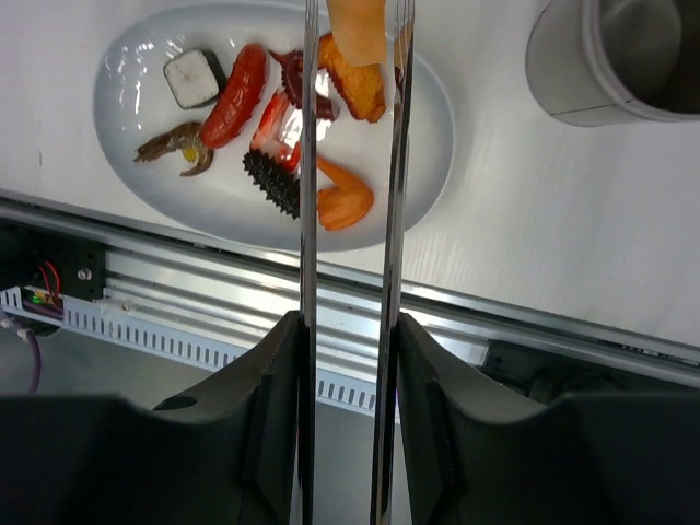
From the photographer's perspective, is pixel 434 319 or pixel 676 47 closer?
pixel 676 47

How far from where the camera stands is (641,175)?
337 mm

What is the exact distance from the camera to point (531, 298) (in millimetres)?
382

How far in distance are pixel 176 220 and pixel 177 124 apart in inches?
3.45

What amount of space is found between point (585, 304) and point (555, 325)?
0.033m

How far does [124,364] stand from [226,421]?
0.509 meters

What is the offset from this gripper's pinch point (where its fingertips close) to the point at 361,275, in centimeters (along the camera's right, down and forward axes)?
(0.9, -1.2, 26.1)

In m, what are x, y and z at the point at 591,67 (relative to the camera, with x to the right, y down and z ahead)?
(0.113, -0.095, 0.201)

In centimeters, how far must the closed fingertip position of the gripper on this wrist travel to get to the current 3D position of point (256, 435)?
7.7

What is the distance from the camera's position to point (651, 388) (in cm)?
37.8

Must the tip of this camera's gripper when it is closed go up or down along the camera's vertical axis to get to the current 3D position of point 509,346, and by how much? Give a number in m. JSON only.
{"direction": "down", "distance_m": 0.054}

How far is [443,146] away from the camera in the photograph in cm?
33.4

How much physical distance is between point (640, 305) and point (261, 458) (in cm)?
39.1

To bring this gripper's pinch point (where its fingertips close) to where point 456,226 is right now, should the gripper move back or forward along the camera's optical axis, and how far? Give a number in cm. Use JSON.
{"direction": "forward", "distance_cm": 22.7}

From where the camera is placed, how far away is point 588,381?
0.376 meters

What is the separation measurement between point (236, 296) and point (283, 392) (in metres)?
0.355

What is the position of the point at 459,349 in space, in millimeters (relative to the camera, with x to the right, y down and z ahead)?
(101, 79, 410)

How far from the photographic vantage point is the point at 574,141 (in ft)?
1.113

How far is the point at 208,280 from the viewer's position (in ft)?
1.445

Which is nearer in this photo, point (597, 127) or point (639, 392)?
point (597, 127)

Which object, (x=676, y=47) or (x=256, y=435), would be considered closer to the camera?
(x=256, y=435)

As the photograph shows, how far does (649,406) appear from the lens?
0.034m

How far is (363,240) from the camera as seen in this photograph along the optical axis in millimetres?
364

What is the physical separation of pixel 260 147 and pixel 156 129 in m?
0.104

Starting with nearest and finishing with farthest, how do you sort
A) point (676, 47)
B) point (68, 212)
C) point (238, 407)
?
1. point (238, 407)
2. point (676, 47)
3. point (68, 212)

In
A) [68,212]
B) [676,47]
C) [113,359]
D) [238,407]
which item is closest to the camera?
[238,407]

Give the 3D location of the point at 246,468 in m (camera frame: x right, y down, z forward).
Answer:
(-0.017, 0.032, 0.068)
